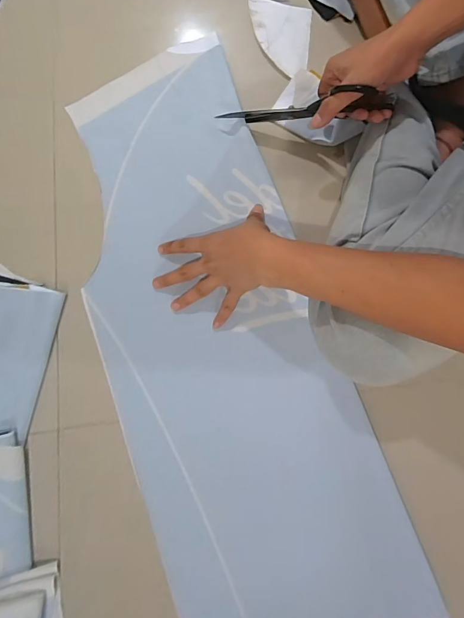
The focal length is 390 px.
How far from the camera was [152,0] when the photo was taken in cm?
50.9

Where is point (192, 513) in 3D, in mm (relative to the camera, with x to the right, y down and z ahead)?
(-39, 222, 547)

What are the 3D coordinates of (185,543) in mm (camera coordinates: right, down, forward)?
(-46, 250, 542)

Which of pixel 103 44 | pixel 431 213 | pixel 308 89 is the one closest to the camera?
pixel 431 213

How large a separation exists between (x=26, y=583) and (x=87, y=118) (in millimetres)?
556

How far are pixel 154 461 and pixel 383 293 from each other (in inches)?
14.01

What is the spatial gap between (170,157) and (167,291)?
18.2 cm

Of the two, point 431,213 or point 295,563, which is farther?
point 295,563

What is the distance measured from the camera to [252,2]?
0.477 m

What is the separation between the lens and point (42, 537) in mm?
567

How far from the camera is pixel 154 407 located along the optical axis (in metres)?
0.552

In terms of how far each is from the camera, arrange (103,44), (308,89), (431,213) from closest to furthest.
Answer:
(431,213) < (308,89) < (103,44)

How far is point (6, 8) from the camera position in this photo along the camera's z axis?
0.521 m

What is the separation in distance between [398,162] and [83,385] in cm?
47.3

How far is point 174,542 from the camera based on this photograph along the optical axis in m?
0.540

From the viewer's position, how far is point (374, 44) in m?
0.350

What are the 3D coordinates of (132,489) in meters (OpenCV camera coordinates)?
(-0.117, 0.207, 0.583)

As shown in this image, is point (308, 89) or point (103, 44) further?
point (103, 44)

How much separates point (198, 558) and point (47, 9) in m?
0.762

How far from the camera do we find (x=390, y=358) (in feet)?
1.258

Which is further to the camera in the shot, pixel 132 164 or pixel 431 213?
pixel 132 164

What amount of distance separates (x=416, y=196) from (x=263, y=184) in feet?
0.649

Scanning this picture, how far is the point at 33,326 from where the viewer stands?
549mm
